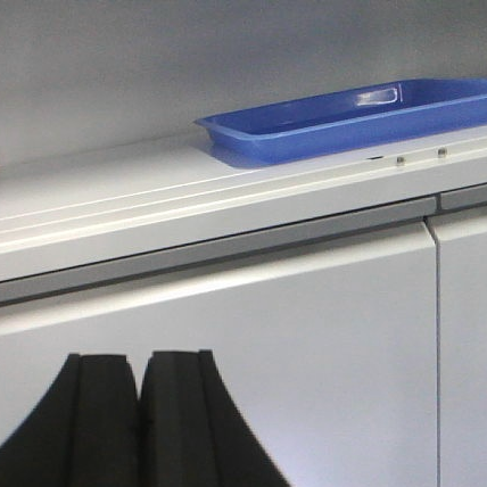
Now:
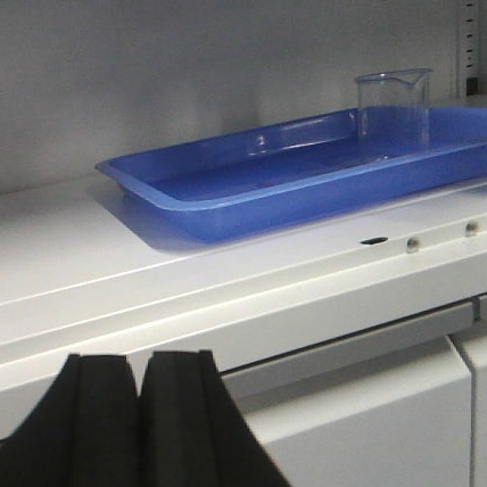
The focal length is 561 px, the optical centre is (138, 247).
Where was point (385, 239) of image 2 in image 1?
[382, 157]
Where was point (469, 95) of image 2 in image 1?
out of view
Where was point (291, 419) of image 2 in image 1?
[313, 261]
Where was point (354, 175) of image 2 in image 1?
[370, 120]
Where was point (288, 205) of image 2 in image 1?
[324, 138]
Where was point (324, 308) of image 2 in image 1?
[335, 192]
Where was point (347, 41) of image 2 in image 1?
[404, 27]
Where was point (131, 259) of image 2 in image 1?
[214, 173]
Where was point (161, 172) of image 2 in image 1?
[242, 127]
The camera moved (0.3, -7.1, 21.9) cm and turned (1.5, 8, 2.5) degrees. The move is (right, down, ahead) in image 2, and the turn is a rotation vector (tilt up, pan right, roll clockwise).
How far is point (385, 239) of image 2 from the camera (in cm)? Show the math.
Same point in image 1: (382, 157)
Lens distortion: small
Without the rotation = (382, 157) rotated by (-1.5, -8, -2.5) degrees = (289, 168)
Disparity in x = 289 - 385 = -96 px
Pixels from centre = 289 - 138 = 151 px
Depth = (focal length × move right - pixels from centre × move ahead) / disparity = (561 × 0.3 - 151 × 21.9) / (-96) = (168.3 - 3306.9) / (-96) = -3138.6 / (-96) = 32.7 cm
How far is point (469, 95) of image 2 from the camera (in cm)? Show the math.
Same point in image 1: out of view, so can't triangulate
Depth ≈ 80.4 cm
